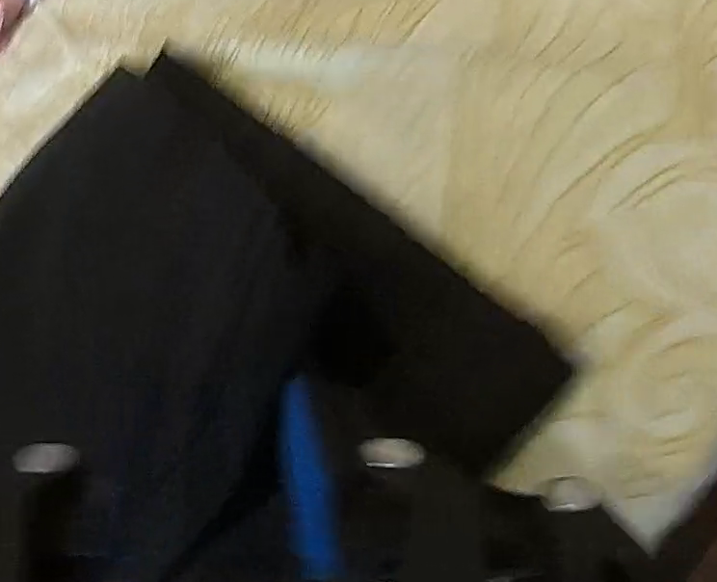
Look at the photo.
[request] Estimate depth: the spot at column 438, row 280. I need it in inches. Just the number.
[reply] 4.8
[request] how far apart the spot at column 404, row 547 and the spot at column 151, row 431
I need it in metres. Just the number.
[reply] 0.081
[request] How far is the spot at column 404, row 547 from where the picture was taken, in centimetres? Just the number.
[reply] 7.2
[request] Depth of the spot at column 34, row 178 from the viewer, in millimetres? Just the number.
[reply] 198
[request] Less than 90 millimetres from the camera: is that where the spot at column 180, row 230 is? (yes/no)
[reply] no
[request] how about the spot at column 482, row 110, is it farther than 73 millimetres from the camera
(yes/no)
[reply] yes
